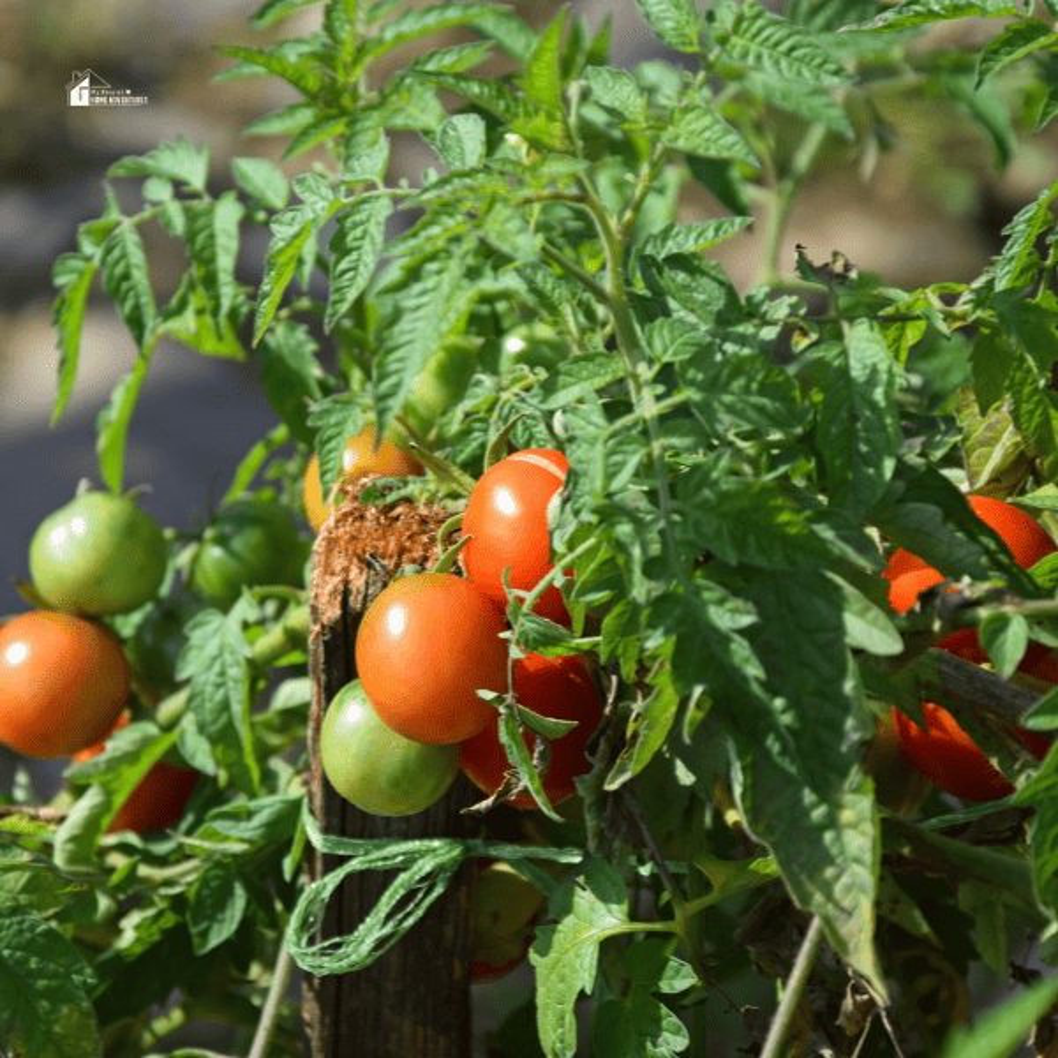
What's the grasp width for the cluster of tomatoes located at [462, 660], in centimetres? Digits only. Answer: 9
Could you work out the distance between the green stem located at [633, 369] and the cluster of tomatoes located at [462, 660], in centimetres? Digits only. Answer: 13
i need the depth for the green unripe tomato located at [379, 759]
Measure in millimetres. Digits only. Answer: 644
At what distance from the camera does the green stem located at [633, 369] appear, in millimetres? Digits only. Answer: 568
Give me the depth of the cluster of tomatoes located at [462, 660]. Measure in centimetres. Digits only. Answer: 61
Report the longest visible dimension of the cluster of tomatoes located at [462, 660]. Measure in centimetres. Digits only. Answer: 15
